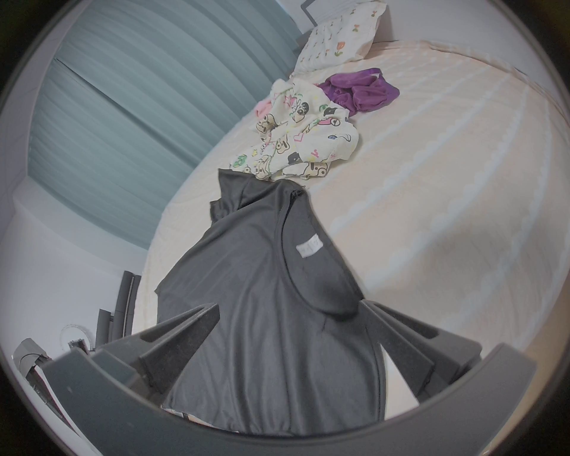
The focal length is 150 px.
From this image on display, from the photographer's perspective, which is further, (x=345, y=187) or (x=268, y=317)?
(x=345, y=187)

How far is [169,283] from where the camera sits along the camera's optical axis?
0.412 m

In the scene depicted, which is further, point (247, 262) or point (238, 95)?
point (238, 95)

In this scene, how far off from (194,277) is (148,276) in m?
0.691

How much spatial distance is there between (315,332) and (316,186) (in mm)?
196

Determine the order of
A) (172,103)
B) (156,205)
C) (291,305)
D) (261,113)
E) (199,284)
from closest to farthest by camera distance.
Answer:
1. (291,305)
2. (199,284)
3. (261,113)
4. (172,103)
5. (156,205)

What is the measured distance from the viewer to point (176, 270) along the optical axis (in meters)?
0.413

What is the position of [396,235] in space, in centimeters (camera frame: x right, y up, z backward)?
(11.4, -0.8, -13.7)

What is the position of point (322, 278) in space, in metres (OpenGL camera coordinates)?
(0.043, -0.056, -0.164)

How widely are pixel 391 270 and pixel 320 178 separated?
168 millimetres

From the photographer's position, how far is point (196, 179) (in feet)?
2.767

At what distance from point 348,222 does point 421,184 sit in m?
0.099

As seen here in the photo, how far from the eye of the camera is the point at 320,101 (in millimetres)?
227

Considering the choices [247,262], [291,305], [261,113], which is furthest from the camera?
[261,113]

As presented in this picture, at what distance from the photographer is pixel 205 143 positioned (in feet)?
4.158

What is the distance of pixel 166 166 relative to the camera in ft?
4.218

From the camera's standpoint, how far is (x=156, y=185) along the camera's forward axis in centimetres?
137.9

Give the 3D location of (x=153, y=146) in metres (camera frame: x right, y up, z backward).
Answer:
(-1.267, 0.790, -1.089)

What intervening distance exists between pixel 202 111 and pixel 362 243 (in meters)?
1.590

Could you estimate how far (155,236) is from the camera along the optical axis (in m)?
1.026

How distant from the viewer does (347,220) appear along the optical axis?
0.178 m

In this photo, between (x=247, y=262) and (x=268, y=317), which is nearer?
(x=268, y=317)

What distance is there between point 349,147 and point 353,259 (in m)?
0.158
